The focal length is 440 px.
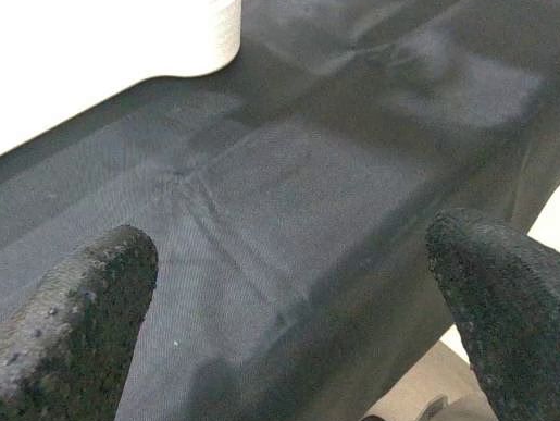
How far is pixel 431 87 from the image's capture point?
0.270m

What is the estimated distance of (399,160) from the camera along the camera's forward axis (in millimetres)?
236

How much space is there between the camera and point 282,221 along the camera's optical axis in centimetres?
21.2

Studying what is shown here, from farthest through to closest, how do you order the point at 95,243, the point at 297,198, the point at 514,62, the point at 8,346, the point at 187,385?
the point at 514,62 > the point at 297,198 > the point at 187,385 > the point at 95,243 > the point at 8,346

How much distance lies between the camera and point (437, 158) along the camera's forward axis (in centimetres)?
23.7

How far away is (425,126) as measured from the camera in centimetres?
25.1

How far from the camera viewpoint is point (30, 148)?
236 mm

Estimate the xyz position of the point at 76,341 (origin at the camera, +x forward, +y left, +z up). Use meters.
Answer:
(0.065, 0.030, -0.019)

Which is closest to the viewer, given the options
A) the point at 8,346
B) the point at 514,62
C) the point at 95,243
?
the point at 8,346

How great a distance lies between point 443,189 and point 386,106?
6.3 cm

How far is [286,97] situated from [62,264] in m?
0.207

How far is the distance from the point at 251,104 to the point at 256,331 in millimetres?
134

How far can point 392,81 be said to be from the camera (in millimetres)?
273

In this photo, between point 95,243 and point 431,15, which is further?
point 431,15

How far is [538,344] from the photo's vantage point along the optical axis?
7.0 cm

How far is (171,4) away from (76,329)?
0.689ft

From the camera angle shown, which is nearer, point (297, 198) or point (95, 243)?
point (95, 243)

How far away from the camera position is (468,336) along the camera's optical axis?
0.090 meters

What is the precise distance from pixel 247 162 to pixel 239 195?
0.071 ft

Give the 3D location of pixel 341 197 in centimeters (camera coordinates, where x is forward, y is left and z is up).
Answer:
(22.0, -3.0, 0.6)

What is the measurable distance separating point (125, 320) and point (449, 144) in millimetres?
209

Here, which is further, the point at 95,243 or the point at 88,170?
the point at 88,170

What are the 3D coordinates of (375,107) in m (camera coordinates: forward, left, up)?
(0.259, -0.055, 0.060)
